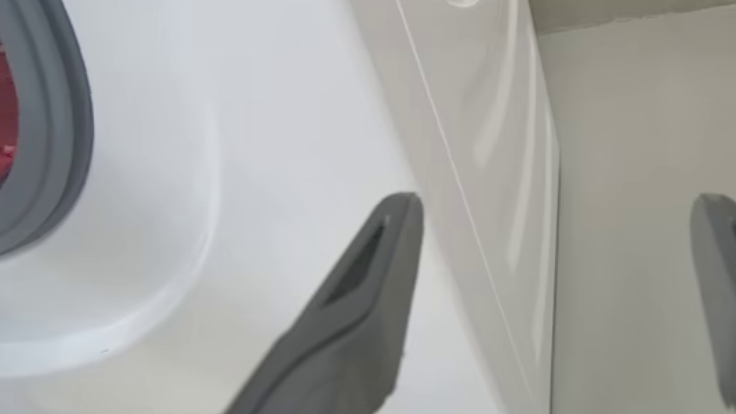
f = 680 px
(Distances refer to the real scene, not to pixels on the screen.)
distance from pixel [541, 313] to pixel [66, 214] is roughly 0.35m
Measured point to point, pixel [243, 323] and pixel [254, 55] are 0.17m apart.
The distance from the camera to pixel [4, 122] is 0.48m.
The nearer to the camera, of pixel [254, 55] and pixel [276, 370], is pixel [276, 370].
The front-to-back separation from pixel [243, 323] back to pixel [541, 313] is 0.17m.
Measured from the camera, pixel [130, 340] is 0.44m away.
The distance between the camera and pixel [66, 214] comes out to 0.41m.
